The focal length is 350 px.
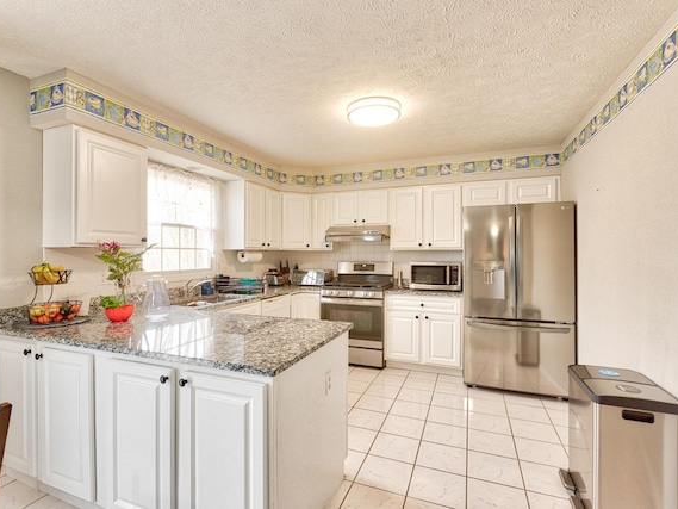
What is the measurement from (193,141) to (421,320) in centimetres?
290

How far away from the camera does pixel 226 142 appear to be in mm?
3449

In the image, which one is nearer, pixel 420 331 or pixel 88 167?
pixel 88 167

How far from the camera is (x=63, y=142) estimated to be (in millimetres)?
2139

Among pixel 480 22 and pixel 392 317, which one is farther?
pixel 392 317

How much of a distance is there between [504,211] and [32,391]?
3.71 metres

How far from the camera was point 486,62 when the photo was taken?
207 cm

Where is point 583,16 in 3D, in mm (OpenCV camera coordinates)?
(1166, -1140, 1680)

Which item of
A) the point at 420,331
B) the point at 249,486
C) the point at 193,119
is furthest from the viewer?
the point at 420,331

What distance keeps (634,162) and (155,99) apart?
3.12m

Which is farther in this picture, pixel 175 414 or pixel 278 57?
pixel 278 57

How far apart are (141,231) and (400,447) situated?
242 centimetres

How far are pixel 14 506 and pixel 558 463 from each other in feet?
10.2

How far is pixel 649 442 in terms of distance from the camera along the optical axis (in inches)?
62.0

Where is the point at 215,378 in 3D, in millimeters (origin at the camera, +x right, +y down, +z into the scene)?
(-496, 494, 1364)

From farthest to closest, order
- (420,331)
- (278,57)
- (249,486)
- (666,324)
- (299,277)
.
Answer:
(299,277) > (420,331) > (278,57) > (666,324) > (249,486)

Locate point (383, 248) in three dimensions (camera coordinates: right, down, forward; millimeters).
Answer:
(571, -78, 4542)

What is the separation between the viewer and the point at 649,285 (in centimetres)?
180

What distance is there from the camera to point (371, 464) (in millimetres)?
2169

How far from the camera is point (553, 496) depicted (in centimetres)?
191

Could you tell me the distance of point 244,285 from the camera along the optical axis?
3.71m

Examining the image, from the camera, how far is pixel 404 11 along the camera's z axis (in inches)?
64.1

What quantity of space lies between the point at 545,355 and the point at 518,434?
0.91 m
